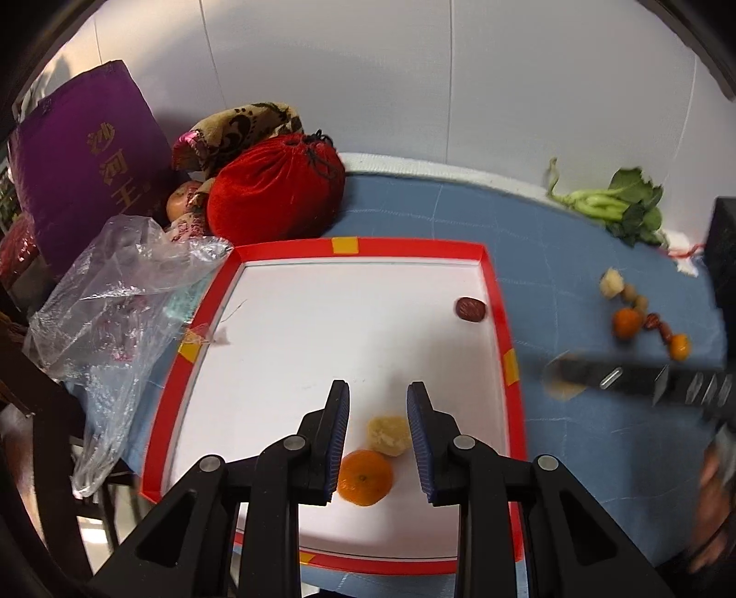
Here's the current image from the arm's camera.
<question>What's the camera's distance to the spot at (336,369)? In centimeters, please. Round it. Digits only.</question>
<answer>21</answer>
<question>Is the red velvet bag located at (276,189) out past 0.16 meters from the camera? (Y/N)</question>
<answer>Y</answer>
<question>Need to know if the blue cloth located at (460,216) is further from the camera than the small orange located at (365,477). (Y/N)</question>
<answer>Y</answer>
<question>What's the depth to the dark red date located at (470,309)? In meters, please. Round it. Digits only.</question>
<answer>0.23</answer>
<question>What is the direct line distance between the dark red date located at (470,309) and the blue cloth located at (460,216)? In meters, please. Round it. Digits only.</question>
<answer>0.14</answer>
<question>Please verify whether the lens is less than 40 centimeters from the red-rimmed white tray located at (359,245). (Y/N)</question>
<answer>Y</answer>
